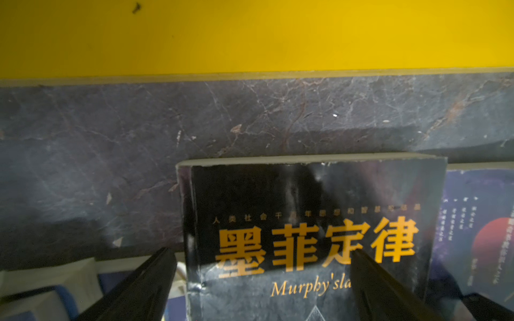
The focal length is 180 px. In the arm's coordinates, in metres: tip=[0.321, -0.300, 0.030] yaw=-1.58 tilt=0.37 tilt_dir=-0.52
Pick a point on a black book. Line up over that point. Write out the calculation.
Black book: at (279, 216)
Going straight down, the gripper lands at: (259, 256)
Error right in the picture ~ 0.011 m
Error up in the picture ~ 0.020 m
Picture right, in the arm's axes = (cos(yaw), sin(yaw)) = (cos(-1.58), sin(-1.58)) = (-0.009, -1.000)
Picture up, in the arm's axes = (-sin(yaw), cos(yaw)) = (1.000, -0.009)
Move = error right * picture right + error up * picture up = 0.011 * (-0.009, -1.000) + 0.020 * (1.000, -0.009) = (0.020, -0.011) m
New position = tip + move = (0.321, -0.300) + (0.020, -0.011) = (0.341, -0.311) m
Length of the move = sqrt(0.020**2 + (-0.011)**2) = 0.023 m
Already lined up (within 0.02 m)? 0.023 >= 0.02, so no
